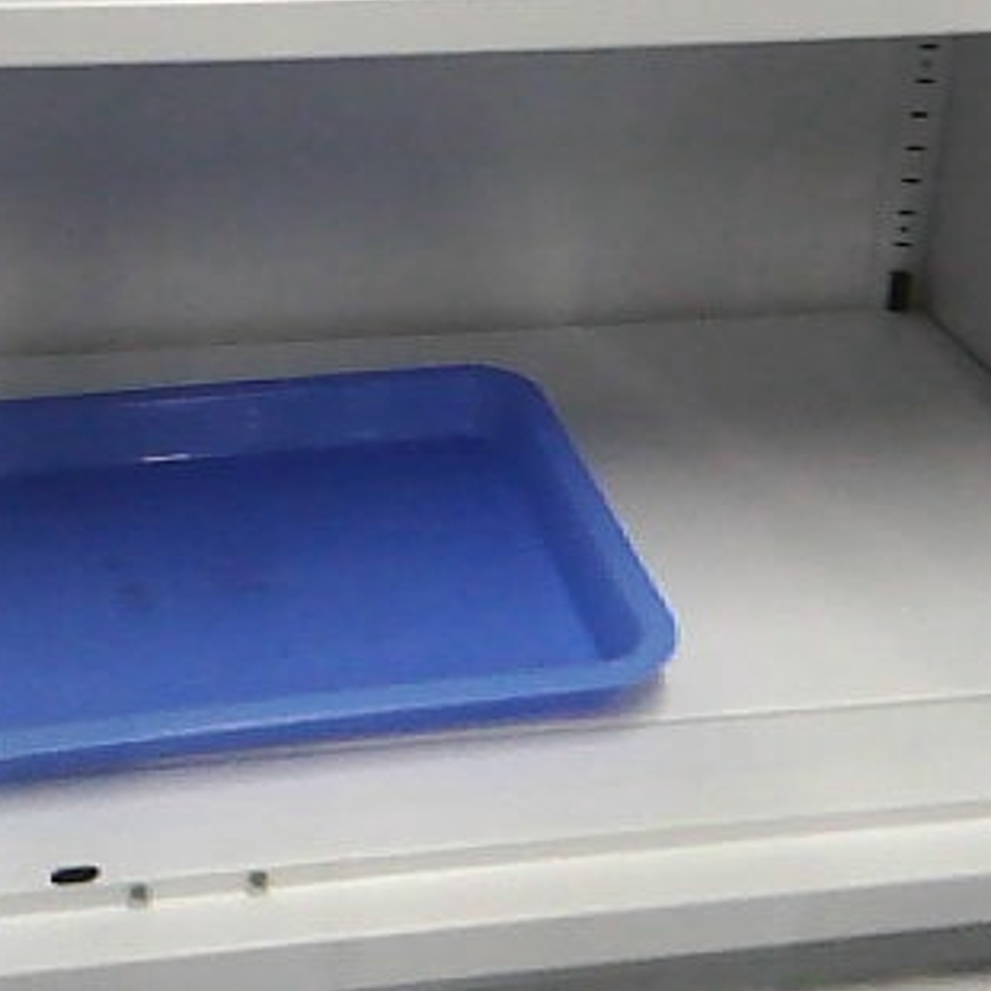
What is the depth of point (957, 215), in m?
0.860
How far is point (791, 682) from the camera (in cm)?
63.0
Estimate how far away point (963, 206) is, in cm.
85.6
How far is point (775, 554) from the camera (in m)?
0.712
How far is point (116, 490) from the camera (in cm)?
74.9
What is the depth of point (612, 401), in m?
0.844
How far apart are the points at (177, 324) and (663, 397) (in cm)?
29.2
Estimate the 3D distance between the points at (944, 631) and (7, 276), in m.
0.543
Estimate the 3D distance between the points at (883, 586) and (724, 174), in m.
0.335
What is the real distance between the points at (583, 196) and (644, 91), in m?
0.071
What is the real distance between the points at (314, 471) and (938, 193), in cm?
39.0
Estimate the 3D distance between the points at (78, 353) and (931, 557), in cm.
47.3
